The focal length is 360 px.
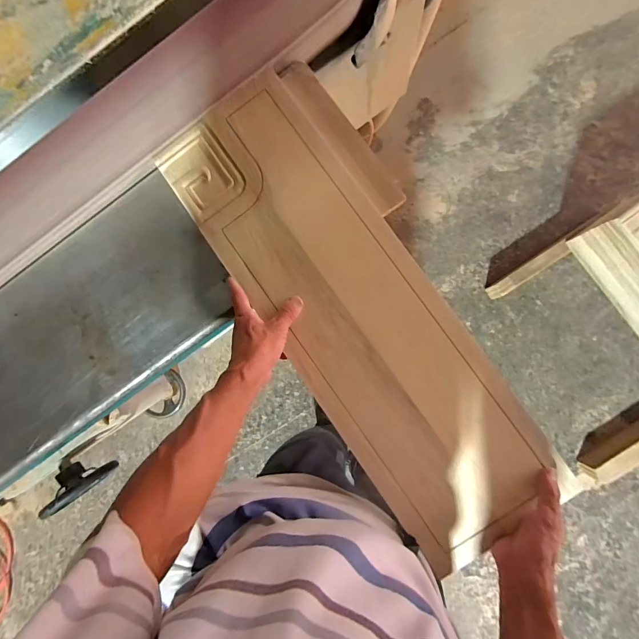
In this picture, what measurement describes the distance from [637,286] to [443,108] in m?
0.88

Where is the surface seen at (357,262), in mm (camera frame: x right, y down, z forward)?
(52, -77, 491)

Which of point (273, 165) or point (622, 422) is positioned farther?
point (622, 422)

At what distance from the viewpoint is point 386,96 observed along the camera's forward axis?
810 millimetres

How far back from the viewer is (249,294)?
507mm

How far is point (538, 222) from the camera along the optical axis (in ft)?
4.08

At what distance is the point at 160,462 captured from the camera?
34.5cm

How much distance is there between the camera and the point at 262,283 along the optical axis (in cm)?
50.7

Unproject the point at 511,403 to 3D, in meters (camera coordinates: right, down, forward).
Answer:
(0.247, 0.107, 0.453)

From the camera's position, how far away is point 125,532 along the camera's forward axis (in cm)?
28.1

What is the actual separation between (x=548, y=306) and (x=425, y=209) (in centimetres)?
54.9

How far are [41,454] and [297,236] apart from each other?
524 millimetres

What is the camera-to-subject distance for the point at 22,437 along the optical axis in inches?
24.36

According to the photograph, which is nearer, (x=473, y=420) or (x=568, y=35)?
(x=473, y=420)

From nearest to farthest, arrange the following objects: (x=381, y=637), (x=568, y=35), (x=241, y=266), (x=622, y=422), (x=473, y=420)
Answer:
1. (x=381, y=637)
2. (x=473, y=420)
3. (x=241, y=266)
4. (x=622, y=422)
5. (x=568, y=35)

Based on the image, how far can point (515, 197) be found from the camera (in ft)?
4.17

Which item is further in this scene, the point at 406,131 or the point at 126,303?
the point at 406,131

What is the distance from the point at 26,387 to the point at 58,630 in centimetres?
50.7

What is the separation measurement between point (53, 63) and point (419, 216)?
113.6 centimetres

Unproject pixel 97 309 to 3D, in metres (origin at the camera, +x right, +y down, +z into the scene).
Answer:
(-0.336, -0.015, 0.559)

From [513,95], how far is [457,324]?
1.27 metres

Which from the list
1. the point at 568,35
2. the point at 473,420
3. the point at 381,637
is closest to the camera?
the point at 381,637

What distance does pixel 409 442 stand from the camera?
46.8 centimetres
